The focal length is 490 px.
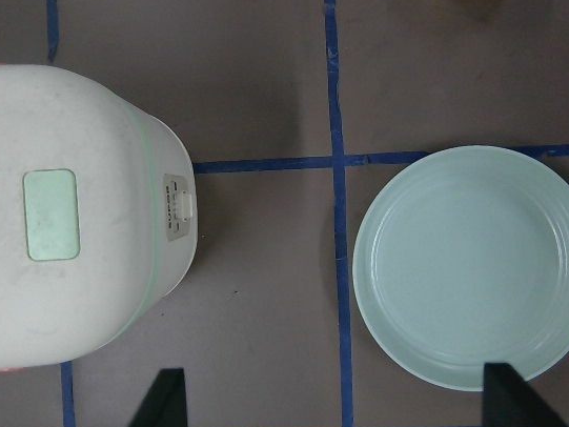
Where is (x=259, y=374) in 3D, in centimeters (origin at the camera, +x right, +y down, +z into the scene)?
(-2.2, 14.2, 43.4)

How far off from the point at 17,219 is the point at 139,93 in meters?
0.214

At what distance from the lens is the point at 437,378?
411 mm

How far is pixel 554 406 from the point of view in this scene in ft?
1.385

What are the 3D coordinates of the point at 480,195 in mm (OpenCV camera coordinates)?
(165, -16, 408)

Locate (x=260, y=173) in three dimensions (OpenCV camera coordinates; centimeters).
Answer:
(-2.1, -3.5, 42.7)

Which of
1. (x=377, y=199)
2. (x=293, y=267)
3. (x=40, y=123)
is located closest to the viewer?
(x=40, y=123)

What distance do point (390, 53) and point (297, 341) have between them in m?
0.263

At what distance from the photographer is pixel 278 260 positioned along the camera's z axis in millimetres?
429

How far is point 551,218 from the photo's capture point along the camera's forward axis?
0.404 meters

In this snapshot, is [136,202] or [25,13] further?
[25,13]

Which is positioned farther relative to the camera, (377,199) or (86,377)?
(86,377)

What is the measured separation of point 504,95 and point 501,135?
0.113 feet

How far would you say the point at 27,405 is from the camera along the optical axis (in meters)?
0.447

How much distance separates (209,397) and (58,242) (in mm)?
247

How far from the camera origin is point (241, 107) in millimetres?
425

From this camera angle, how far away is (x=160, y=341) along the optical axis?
438 mm

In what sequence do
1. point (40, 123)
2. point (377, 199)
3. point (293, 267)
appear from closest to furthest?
point (40, 123), point (377, 199), point (293, 267)

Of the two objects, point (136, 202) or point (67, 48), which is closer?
point (136, 202)

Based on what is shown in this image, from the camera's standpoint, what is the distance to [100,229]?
248 mm

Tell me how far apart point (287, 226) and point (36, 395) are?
272mm

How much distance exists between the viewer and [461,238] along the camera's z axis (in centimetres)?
41.2

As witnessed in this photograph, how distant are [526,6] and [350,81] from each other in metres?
0.162
